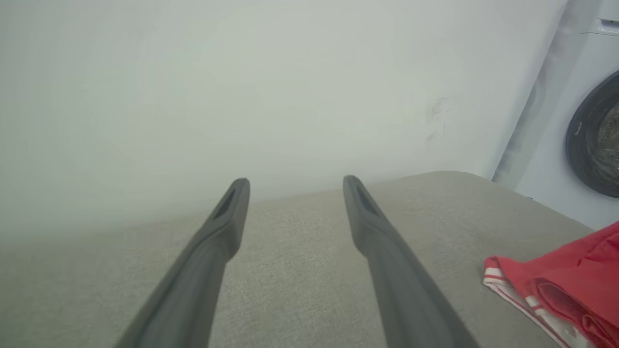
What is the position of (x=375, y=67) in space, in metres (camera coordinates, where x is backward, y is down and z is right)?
(-0.574, -0.234, 0.163)

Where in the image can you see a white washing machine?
(587, 97)

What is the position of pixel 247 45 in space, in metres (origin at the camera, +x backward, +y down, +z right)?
(-0.441, -0.221, -0.114)

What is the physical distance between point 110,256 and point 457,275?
405 mm

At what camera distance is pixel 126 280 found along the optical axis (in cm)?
23.9

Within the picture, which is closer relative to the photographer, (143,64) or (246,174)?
(143,64)

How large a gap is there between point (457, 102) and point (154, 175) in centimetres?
85.2

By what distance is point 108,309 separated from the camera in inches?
8.19

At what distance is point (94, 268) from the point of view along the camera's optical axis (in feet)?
0.831

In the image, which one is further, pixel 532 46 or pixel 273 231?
pixel 532 46

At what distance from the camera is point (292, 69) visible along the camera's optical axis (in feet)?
1.615

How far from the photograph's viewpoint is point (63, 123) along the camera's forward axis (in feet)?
1.213

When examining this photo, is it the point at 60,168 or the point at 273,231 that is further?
the point at 60,168

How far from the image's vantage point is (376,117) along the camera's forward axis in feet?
2.085

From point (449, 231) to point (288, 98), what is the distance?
38.5 centimetres

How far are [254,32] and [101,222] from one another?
47.0cm

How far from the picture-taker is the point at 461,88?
28.50 inches

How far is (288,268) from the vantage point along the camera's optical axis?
10.33 inches
